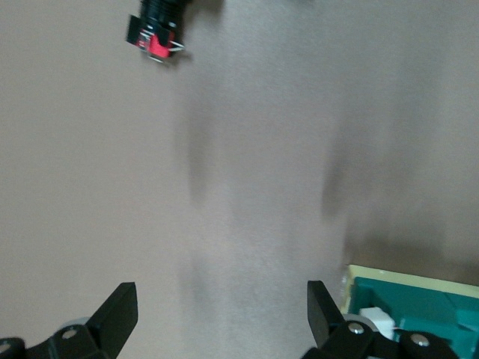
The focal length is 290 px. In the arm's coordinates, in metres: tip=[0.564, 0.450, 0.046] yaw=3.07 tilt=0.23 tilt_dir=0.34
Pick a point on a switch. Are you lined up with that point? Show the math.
Switch: pixel (379, 320)
Where the gripper would land: (239, 249)
Error right in the image ≈ 0.085 m
Error up in the image ≈ -0.012 m
Image right, in the arm's axes = (cos(yaw), sin(yaw)) = (cos(3.07), sin(3.07)) = (-0.997, 0.072)
Image up, in the arm's axes = (-sin(yaw), cos(yaw)) = (-0.072, -0.997)
Move = error right × image right + error up × image up = 0.085 × (-0.997, 0.072) + (-0.012) × (-0.072, -0.997) = (-0.084, 0.018) m
Goal = tip + move = (0.564, 0.450) + (-0.084, 0.018) = (0.480, 0.468) m
Length of the move = √((-0.084)² + 0.018²) = 0.086 m
Lined up (within 0.02 m)? 0.086 ≥ 0.02, so no
